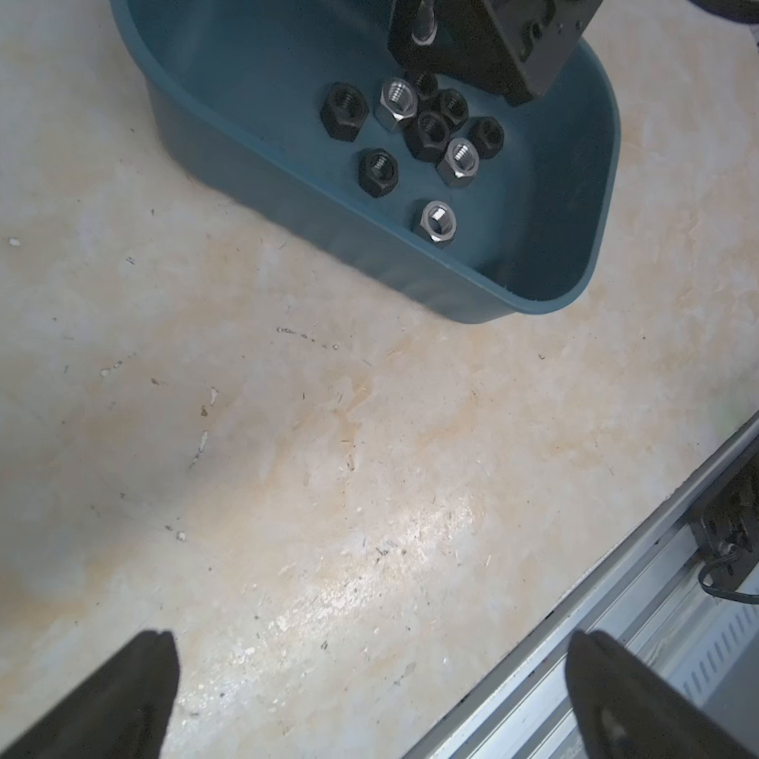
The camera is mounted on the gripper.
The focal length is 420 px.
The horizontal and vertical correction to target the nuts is 4.3 centimetres right and 11.0 centimetres up.
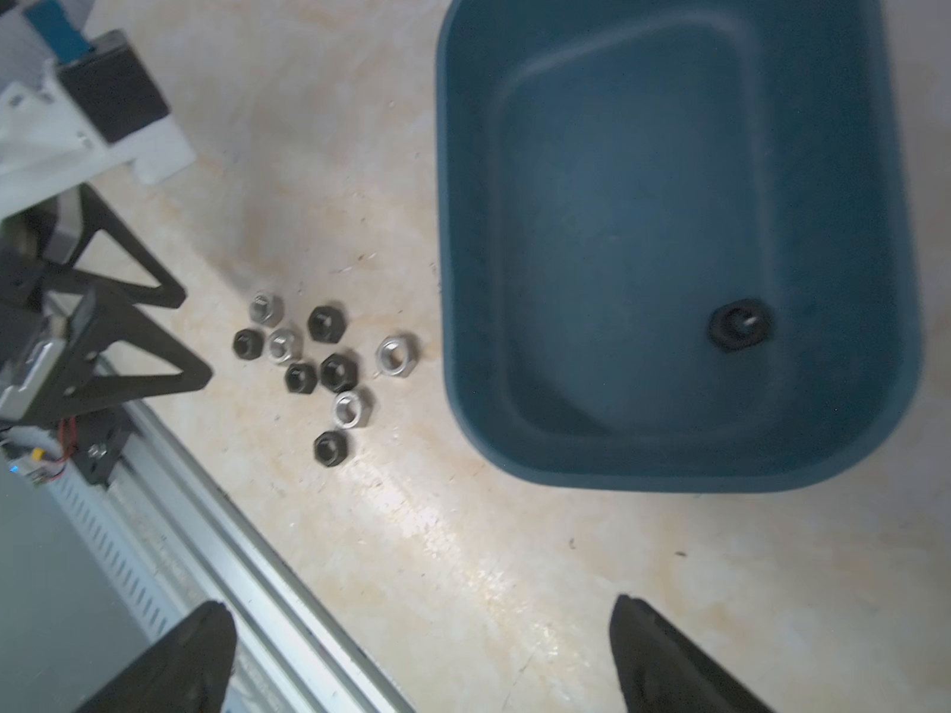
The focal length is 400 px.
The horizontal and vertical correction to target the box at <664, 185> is 12.6 centimetres right and 8.0 centimetres up.
